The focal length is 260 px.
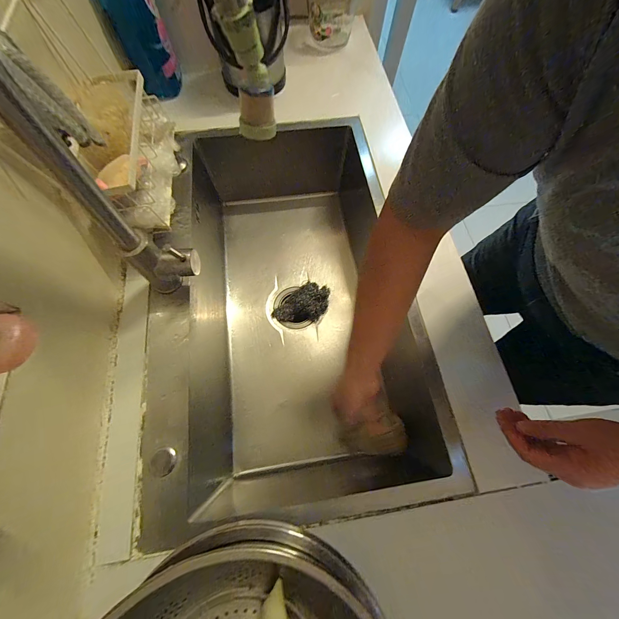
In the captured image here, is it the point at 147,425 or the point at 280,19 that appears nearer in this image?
the point at 147,425

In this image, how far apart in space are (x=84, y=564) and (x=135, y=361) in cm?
24.6

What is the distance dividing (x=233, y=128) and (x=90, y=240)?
394 millimetres

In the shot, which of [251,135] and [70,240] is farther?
[70,240]

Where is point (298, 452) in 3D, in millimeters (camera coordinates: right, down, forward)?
(-22, 286, 523)

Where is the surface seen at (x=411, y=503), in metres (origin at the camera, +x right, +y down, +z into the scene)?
(0.134, 0.255, 0.345)

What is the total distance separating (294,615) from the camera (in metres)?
0.248

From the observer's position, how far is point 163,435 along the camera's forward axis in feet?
1.211

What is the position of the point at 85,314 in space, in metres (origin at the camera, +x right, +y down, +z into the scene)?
(-0.334, 0.008, 0.391)

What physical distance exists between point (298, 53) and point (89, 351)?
79.4 centimetres

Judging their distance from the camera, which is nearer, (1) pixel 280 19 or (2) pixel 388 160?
(1) pixel 280 19

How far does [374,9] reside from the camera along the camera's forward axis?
2.696 feet

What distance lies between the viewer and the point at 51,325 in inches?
14.05

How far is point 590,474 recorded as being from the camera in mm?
248

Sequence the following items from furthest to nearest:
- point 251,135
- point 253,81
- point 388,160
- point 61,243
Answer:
point 388,160
point 61,243
point 251,135
point 253,81

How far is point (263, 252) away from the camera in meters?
0.692

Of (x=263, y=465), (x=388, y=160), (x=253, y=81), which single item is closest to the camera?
(x=253, y=81)

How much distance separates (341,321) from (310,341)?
8.7 cm

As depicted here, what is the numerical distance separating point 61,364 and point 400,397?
49.7 centimetres

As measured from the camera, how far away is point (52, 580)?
0.288 meters

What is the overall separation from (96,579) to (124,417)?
17.6 cm

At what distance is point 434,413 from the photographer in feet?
1.321

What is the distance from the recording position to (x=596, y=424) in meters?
0.263
